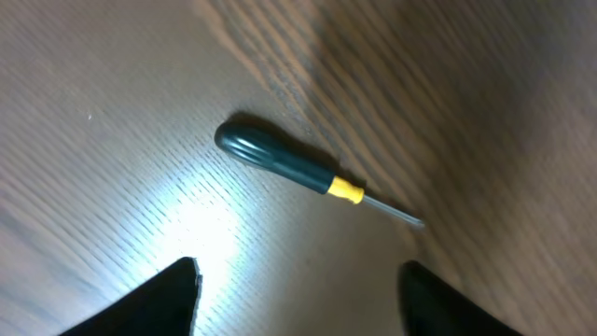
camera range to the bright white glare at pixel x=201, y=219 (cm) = 21.1
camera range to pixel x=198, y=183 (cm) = 20.5
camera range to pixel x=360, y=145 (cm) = 20.2
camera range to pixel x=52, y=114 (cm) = 19.2
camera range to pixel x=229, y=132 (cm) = 18.1
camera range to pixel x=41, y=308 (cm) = 22.3
